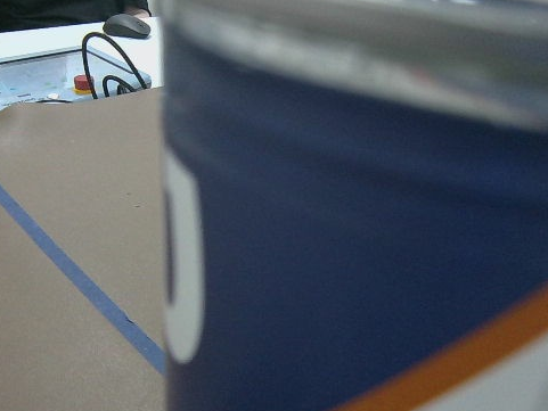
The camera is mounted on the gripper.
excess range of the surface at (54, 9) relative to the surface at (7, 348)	42.6 inches.
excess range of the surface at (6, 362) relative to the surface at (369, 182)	3.6 inches.
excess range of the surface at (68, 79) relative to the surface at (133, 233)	18.0 inches.
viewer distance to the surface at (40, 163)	17.5 inches.
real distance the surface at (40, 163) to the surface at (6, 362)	8.7 inches.
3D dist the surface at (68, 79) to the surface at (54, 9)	25.9 inches.
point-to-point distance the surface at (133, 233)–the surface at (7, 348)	4.7 inches.
